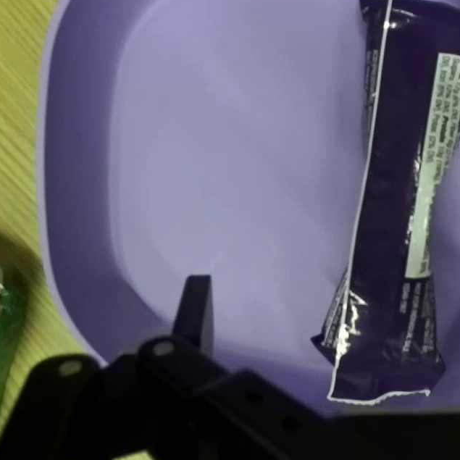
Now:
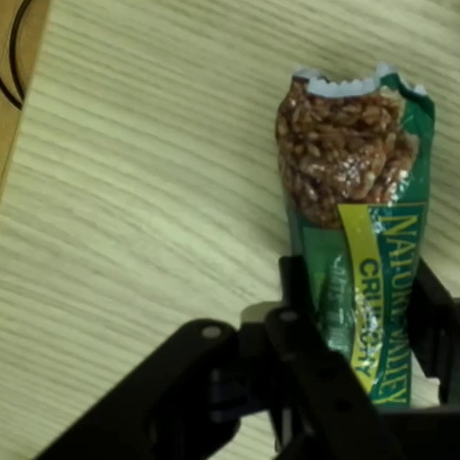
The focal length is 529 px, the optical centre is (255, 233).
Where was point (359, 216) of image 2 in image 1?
out of view
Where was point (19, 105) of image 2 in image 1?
hidden
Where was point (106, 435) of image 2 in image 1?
on the gripper
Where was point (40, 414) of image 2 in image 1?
out of view
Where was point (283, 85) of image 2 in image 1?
out of view
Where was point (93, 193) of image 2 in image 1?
out of view
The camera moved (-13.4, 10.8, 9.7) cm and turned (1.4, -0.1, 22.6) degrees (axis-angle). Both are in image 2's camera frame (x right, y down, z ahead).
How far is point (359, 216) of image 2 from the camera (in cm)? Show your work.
Match in image 1: out of view, so can't triangulate
Depth ≈ 13.7 cm
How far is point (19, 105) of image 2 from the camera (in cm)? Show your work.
Match in image 1: hidden, so can't triangulate
Depth ≈ 94.2 cm
